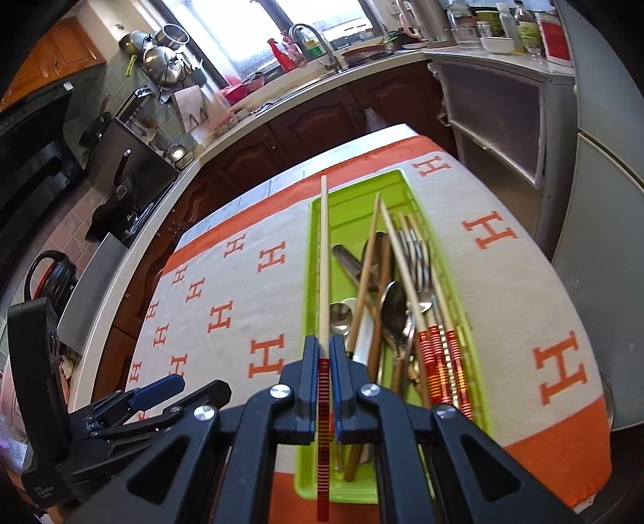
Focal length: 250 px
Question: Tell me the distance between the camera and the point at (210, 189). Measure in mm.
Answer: about 967 mm

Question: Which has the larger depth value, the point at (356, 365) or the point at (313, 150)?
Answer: the point at (313, 150)

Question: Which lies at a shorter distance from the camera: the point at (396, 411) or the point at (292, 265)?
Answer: the point at (396, 411)

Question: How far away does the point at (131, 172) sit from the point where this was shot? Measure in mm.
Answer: about 750 mm

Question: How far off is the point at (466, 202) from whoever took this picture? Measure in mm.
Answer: about 241 mm

